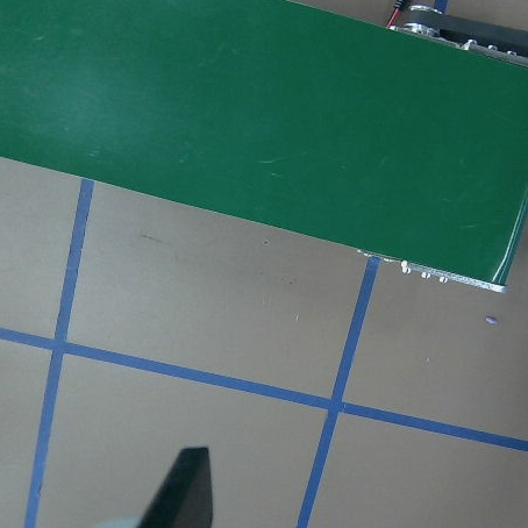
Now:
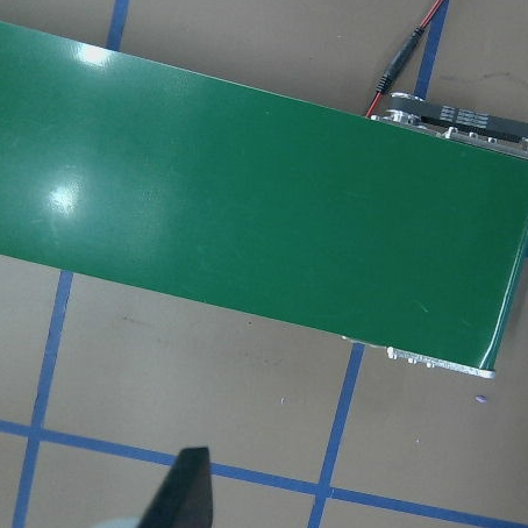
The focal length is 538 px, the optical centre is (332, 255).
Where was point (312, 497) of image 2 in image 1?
[325, 411]
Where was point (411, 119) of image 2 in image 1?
[430, 32]
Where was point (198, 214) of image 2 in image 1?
[217, 124]
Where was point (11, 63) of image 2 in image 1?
out of view
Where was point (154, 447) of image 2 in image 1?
[173, 361]
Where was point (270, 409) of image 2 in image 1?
[285, 327]
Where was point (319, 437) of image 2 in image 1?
[332, 355]
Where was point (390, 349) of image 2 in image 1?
[404, 263]
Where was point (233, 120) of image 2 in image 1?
[252, 28]
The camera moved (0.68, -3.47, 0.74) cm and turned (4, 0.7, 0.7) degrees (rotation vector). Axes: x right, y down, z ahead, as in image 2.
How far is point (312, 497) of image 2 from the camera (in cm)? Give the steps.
In image 1: (325, 411)
Lens distortion: small
Without the rotation = (325, 411) rotated by (-4, -0.7, -0.7) degrees = (320, 453)
Disparity in y = 453 - 497 = -44 px
Pixels from centre = 453 - 255 = 198 px
Depth = (focal length × move down - pixels from centre × move ahead) / disparity = (538 × (-3.47) - 198 × 0.74) / (-44) = (-1866.86 - 146.52) / (-44) = -2013.38 / (-44) = 45.8 cm
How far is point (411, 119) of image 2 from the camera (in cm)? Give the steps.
In image 1: (430, 32)
Lens distortion: small
Without the rotation = (430, 32) rotated by (-4, -0.7, -0.7) degrees = (418, 74)
Disparity in y = 74 - 119 = -45 px
Pixels from centre = 74 - 255 = -181 px
Depth = (focal length × move down - pixels from centre × move ahead) / disparity = (538 × (-3.47) - (-181) × 0.74) / (-45) = (-1866.86 - (-133.94)) / (-45) = -1732.92 / (-45) = 38.5 cm
